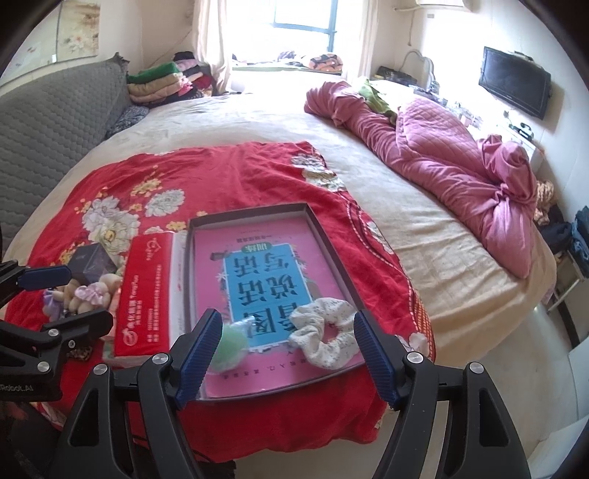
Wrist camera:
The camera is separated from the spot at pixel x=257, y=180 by 20 in.
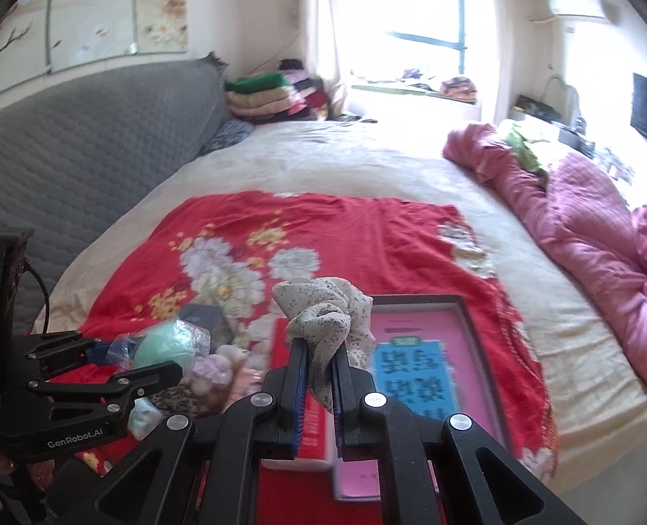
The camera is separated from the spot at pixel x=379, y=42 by 99 in.
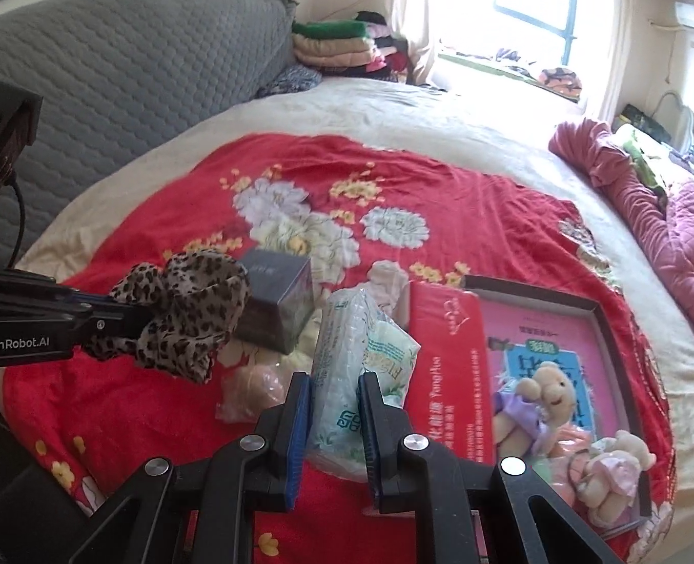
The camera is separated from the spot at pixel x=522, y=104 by 87 in.
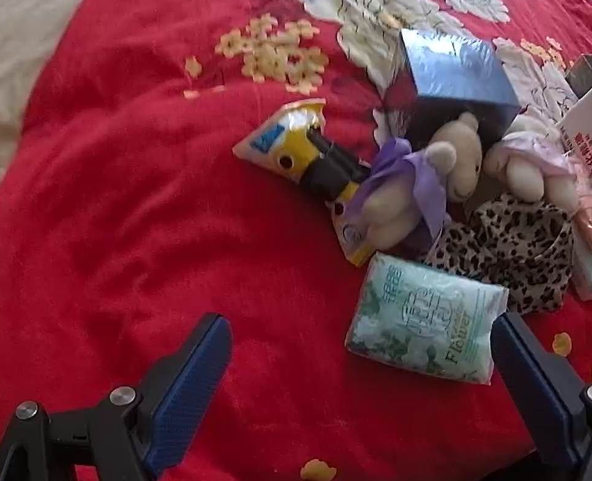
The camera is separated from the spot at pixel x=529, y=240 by 8 in.
